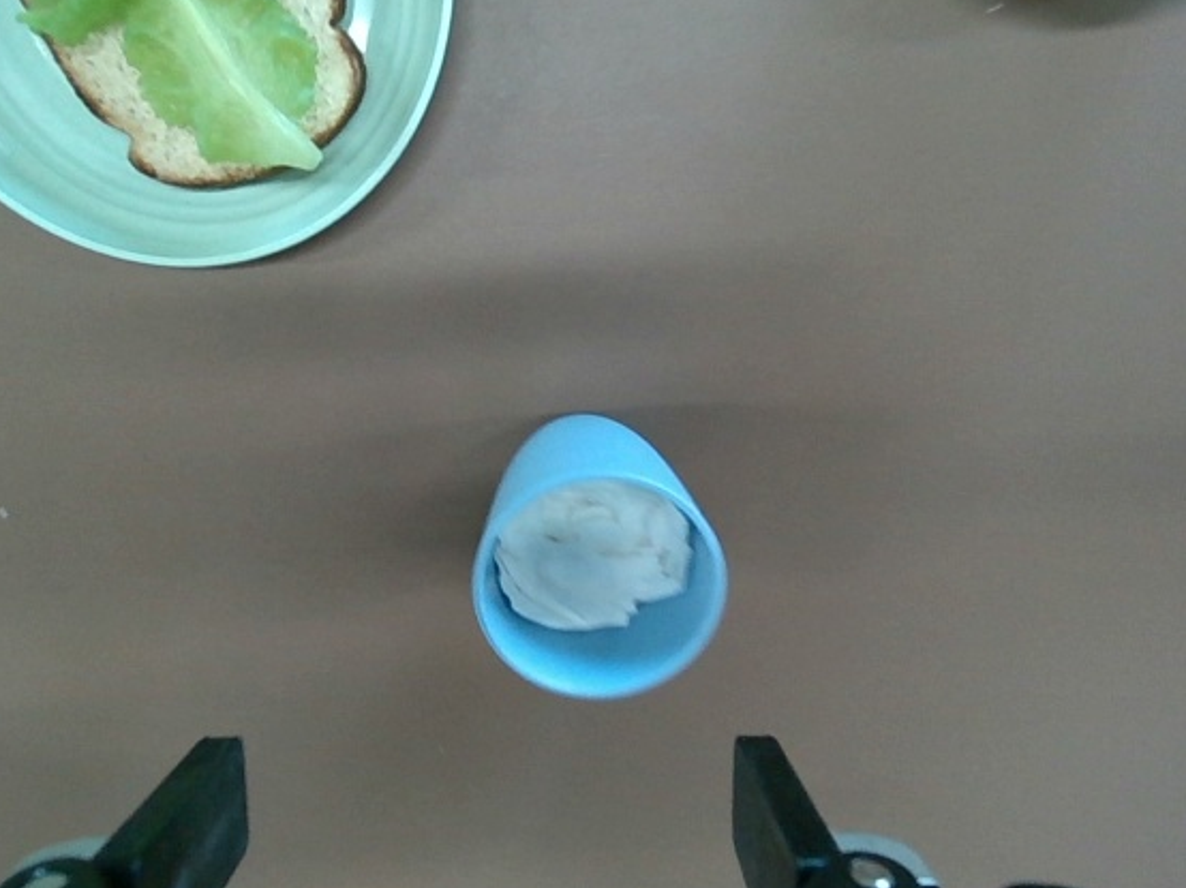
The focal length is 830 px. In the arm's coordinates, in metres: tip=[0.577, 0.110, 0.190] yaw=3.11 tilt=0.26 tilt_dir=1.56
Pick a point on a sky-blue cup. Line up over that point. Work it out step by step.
Sky-blue cup: at (576, 448)
Where the gripper would land: (511, 495)
Error right in the picture ≈ 0.023 m
Error up in the picture ≈ 0.013 m
Picture right, in the arm's axes = (cos(yaw), sin(yaw)) = (cos(3.11), sin(3.11)) = (-1.000, 0.032)
Picture up, in the arm's axes = (-sin(yaw), cos(yaw)) = (-0.032, -1.000)
Move = error right * picture right + error up * picture up = 0.023 * (-1.000, 0.032) + 0.013 * (-0.032, -1.000) = (-0.023, -0.012) m
Target = tip + move = (0.577, 0.110) + (-0.023, -0.012) = (0.554, 0.098) m
Distance to move = sqrt((-0.023)^2 + (-0.012)^2) = 0.026 m
Lined up before the move (within 0.02 m)? 0.026 >= 0.02, so no
